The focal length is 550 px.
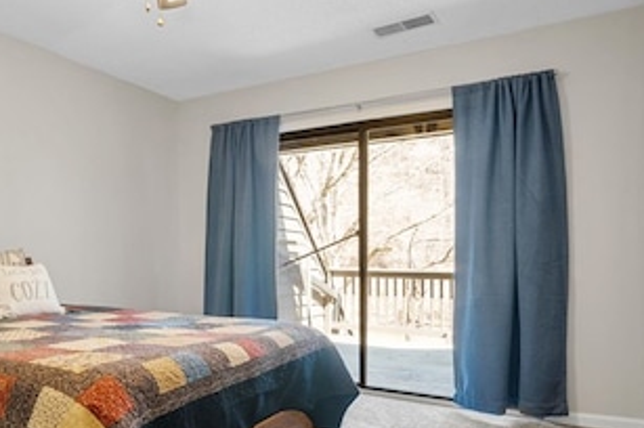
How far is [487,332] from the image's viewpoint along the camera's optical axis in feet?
11.8

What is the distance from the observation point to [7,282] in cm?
275

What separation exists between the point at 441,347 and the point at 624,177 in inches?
97.0

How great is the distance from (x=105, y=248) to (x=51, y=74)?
4.27 feet

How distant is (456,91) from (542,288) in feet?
4.47

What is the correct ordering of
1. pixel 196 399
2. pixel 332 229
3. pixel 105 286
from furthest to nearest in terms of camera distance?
pixel 332 229, pixel 105 286, pixel 196 399

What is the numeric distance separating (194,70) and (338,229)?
1.86 meters

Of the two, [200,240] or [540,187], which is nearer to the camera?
[540,187]

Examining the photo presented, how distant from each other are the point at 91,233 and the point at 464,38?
2.90 metres

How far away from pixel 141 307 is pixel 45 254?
106cm

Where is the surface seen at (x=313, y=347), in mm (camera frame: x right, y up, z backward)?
(-55, -626, -2554)

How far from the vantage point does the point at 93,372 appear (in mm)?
1509

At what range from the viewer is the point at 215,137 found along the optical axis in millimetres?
4678

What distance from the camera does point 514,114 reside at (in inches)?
146

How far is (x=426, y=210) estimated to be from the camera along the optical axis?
18.3 feet

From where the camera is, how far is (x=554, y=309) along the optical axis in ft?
11.6

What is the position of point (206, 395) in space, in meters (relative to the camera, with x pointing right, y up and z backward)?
(-0.40, -0.63, -1.82)

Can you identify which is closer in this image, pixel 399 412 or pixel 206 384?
pixel 206 384

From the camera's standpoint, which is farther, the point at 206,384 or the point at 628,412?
the point at 628,412

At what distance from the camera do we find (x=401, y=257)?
568 cm

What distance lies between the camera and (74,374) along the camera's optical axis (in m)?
1.50

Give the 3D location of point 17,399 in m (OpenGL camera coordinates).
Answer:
(-0.91, -0.55, -1.48)

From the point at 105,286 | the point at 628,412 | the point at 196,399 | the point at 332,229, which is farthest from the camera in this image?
the point at 332,229
